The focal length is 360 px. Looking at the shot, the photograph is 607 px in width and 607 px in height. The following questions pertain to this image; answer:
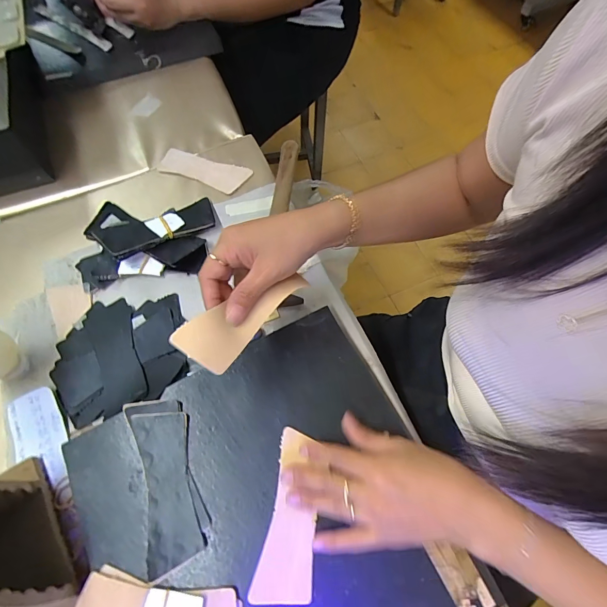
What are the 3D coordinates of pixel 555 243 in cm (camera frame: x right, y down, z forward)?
(13.6, -3.2, 19.2)

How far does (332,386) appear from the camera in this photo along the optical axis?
0.374m

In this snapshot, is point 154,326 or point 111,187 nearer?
point 154,326

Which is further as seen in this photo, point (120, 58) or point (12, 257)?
point (120, 58)

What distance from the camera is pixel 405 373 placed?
0.465m

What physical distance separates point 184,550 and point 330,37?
988mm

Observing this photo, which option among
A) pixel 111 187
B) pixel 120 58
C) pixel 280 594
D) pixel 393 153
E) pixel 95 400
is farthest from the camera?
pixel 393 153

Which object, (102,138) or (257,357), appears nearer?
(257,357)

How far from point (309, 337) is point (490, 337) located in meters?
0.191

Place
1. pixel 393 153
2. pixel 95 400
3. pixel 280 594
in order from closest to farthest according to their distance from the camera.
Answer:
pixel 280 594 < pixel 95 400 < pixel 393 153

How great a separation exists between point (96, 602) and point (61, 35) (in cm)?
81.5

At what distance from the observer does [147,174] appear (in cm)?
52.2

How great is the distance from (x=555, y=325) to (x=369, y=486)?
175 millimetres

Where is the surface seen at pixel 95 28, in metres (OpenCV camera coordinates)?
(-0.338, -0.447, 0.579)

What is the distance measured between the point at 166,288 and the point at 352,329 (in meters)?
0.233

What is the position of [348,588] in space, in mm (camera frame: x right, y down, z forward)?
(38, 243, 303)

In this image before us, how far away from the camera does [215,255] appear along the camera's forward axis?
0.294 metres

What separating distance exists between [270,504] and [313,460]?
0.057 meters

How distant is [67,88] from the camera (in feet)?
1.878

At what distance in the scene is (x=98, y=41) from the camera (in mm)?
595

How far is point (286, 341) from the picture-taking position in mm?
389

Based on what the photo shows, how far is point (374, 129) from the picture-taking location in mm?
1568

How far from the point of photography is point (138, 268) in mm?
440
